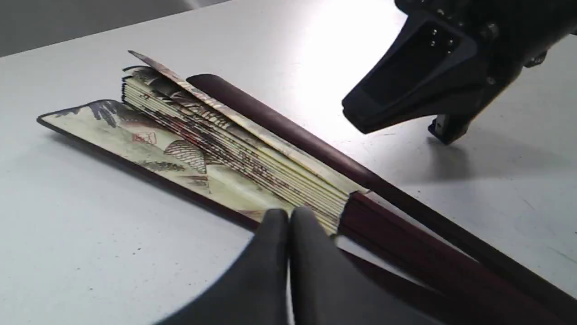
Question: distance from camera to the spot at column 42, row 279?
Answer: 19.4 centimeters

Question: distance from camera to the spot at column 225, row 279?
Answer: 7.9 centimeters

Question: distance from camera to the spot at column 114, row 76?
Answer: 36.9 centimeters

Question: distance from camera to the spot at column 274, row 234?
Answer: 9.8 centimeters

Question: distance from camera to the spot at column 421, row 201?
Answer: 26.4 centimeters

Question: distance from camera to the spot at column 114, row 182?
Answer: 25.4 centimeters

